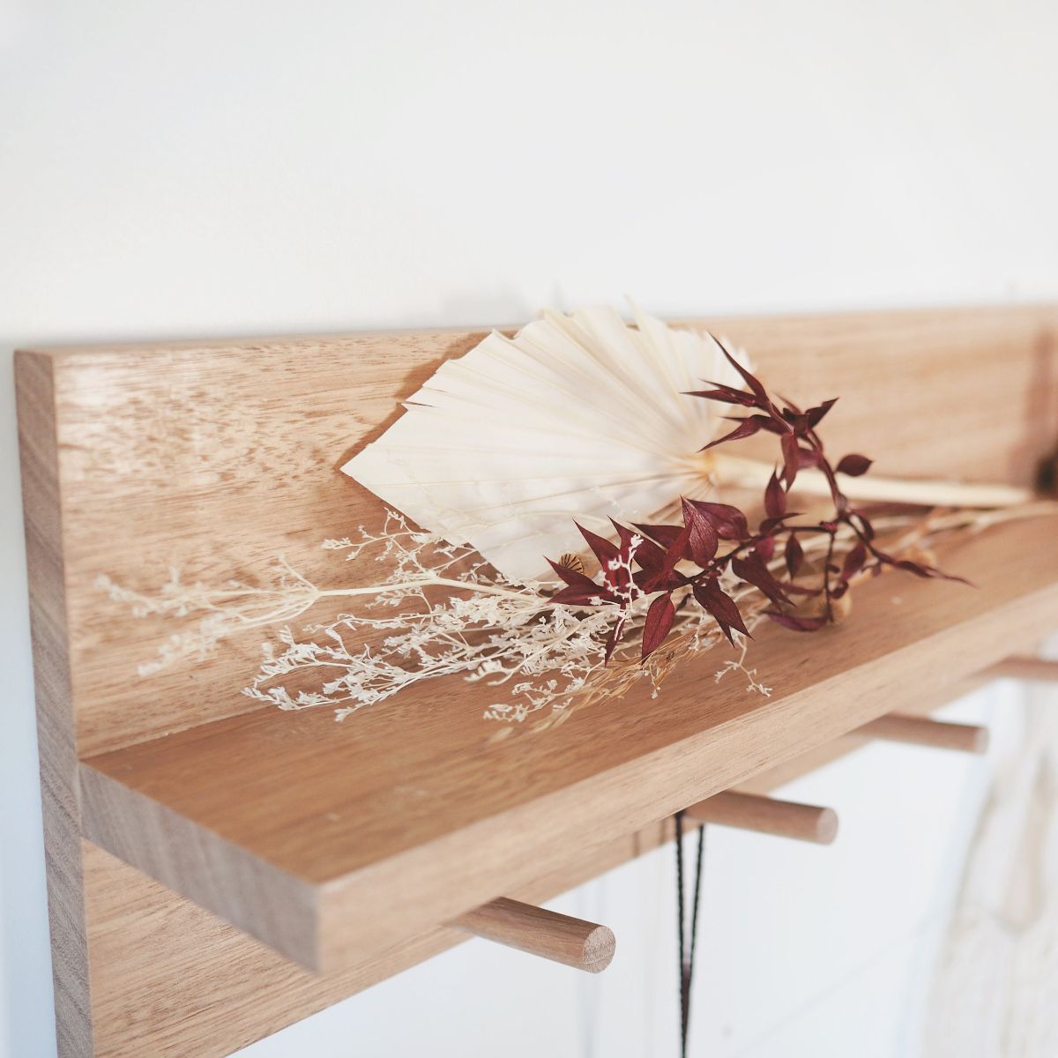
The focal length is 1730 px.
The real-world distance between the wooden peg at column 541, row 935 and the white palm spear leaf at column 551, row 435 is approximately 16.5 cm.
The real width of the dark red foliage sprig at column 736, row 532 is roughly 8.4 cm.
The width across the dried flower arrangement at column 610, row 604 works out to 12.2 cm.
